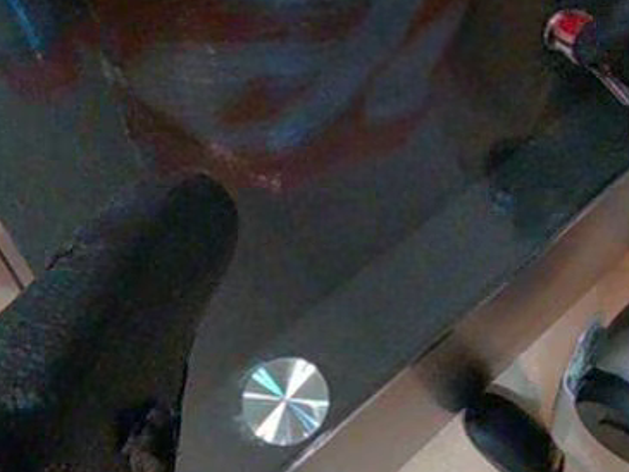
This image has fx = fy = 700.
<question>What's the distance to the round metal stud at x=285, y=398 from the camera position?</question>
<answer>23.0 centimetres</answer>
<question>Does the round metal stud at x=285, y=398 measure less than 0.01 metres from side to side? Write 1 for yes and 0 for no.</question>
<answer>0</answer>
